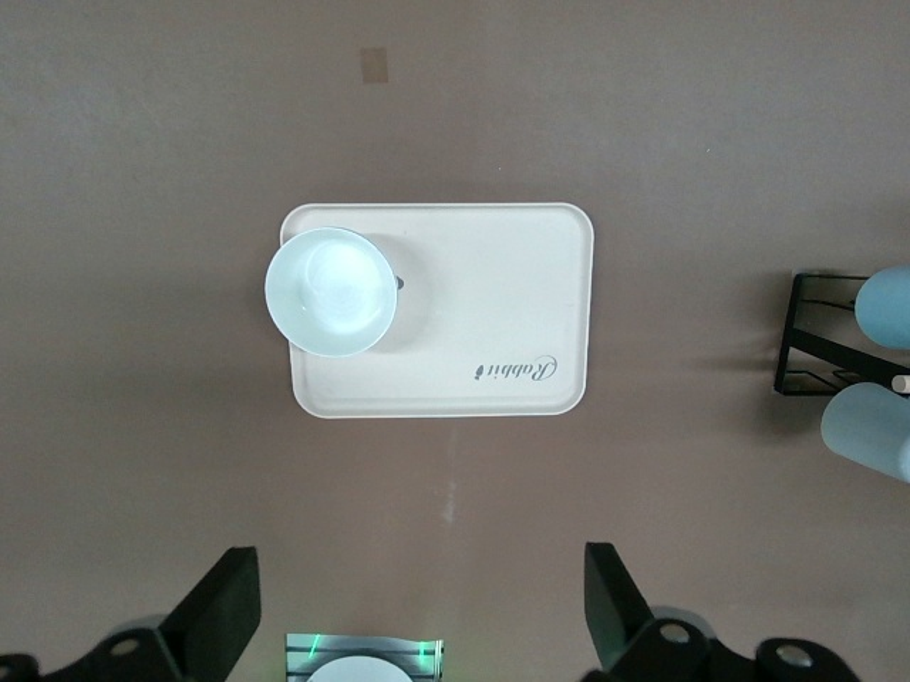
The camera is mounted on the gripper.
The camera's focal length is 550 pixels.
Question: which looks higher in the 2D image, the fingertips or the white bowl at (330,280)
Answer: the white bowl at (330,280)

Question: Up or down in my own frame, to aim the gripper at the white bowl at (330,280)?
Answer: up

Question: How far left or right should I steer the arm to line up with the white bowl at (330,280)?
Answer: 11.6 cm left

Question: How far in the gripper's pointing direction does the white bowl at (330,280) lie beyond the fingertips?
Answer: around 38.3 cm

